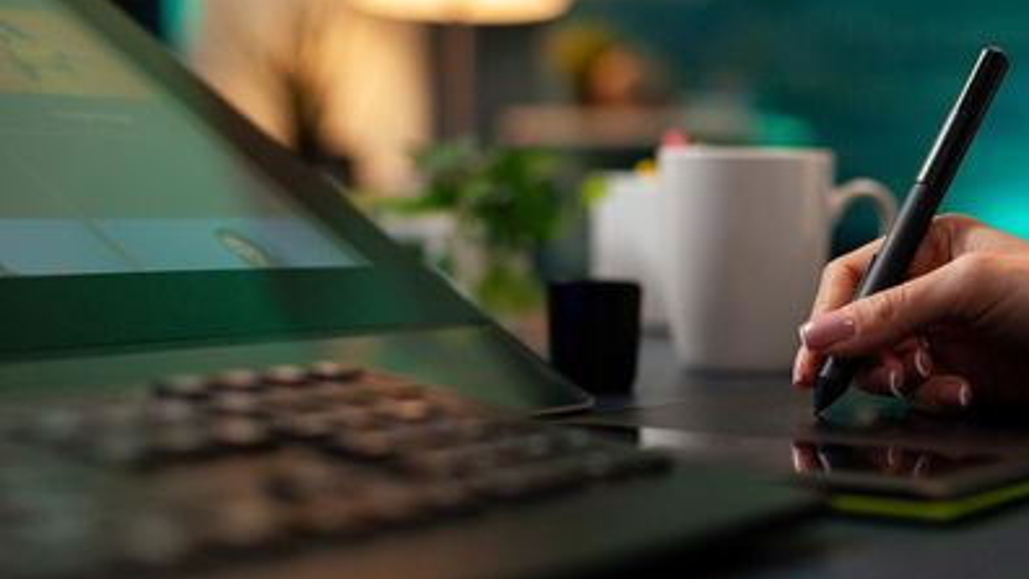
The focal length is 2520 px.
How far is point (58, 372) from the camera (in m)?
0.80
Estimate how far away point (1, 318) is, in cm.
80.5
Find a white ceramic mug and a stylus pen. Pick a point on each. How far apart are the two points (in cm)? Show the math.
White ceramic mug: at (749, 247), depth ≈ 121.5 cm
Stylus pen: at (921, 206), depth ≈ 99.5 cm
Offset in the image plane ≈ 6.2 cm
Depth offset = 121.5 − 99.5 = 22.0 cm
Straight-line distance = √(offset in the image plane² + depth offset²) = √(6.2² + 22.0²) = 22.9 cm
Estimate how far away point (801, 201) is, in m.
1.22
